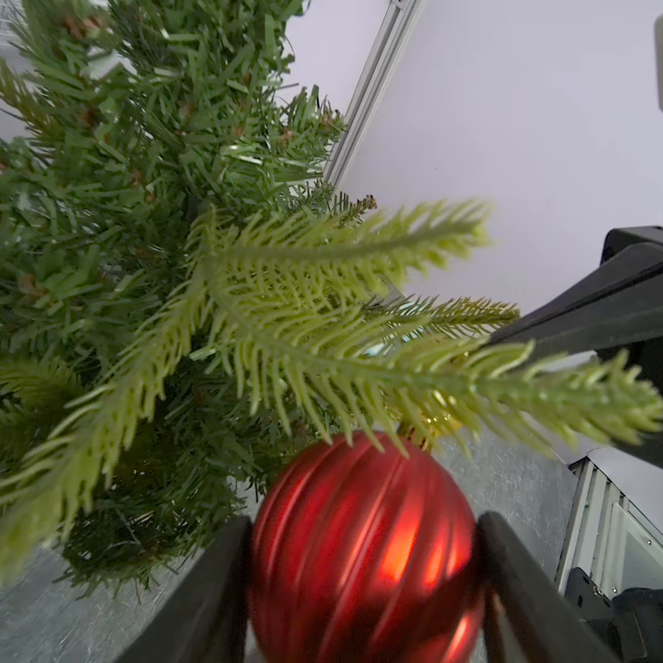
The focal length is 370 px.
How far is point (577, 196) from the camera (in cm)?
55.7
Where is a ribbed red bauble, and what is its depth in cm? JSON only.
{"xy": [367, 588], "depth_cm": 6.7}
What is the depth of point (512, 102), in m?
0.572
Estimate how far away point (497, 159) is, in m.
0.606
